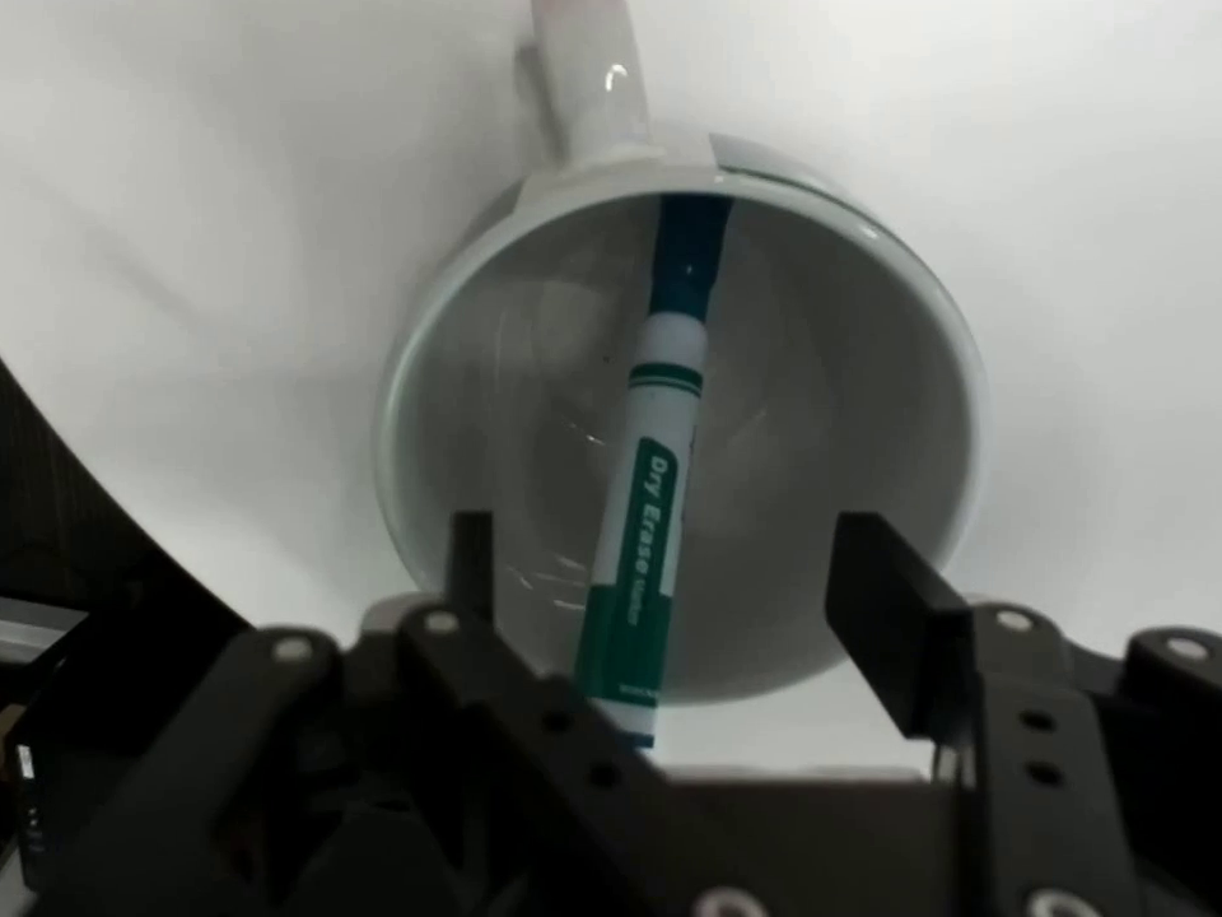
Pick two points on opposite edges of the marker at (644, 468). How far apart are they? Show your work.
Physical span ≈ 1.6 cm
Edge pixels: (614, 464), (687, 475)
Span in the image = sqrt((687 - 614)^2 + (475 - 464)^2) = 74 px
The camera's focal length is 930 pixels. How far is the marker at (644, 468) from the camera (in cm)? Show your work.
Distance = focal length * physical span / span in the image = 930 * 1.6 / 74 = 20.1 cm
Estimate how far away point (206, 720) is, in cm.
10.2
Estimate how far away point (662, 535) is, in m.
0.204
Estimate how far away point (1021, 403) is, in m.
0.268
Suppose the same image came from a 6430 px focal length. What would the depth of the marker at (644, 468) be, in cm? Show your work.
Distance = focal length * physical span / span in the image = 6430 * 1.6 / 74 = 139.0 cm
